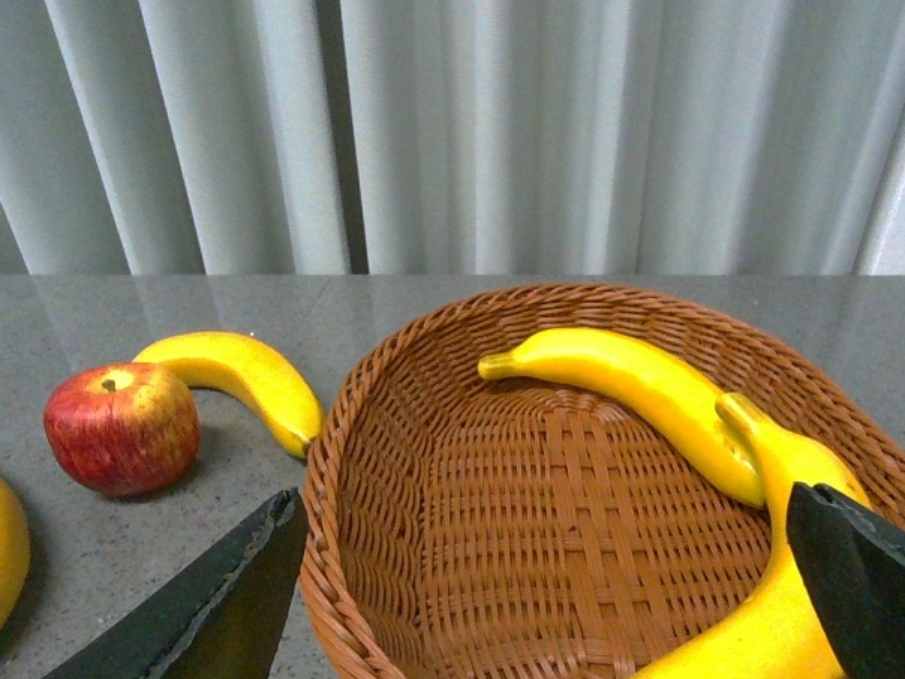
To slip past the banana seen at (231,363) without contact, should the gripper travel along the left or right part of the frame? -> Right.
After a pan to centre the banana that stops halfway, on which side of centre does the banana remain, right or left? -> Left.
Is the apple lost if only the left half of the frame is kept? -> No.
